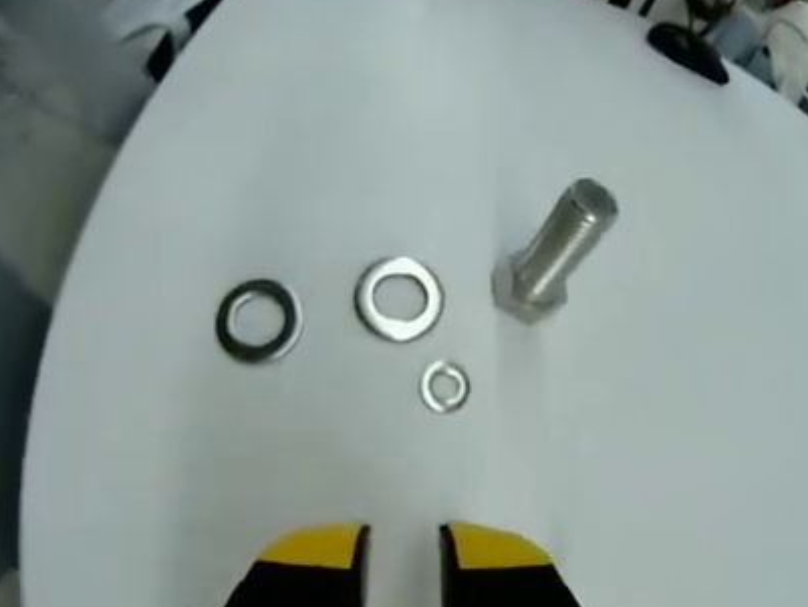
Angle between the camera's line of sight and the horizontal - 64 deg
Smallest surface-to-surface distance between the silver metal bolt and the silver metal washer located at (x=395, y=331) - 2.2 centimetres
